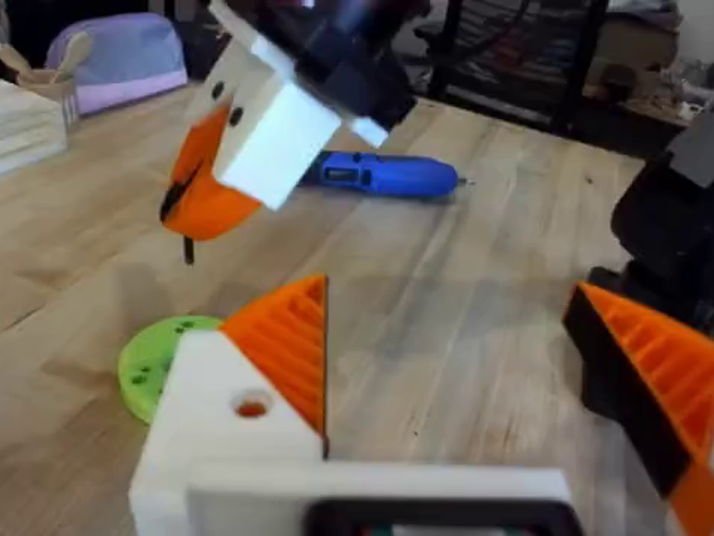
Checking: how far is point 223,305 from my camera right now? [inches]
16.6 inches
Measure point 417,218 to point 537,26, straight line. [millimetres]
1343 millimetres
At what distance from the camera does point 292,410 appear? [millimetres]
109 millimetres
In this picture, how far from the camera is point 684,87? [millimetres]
1911 millimetres
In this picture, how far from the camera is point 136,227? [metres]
0.484 metres
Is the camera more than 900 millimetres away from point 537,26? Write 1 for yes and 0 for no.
1
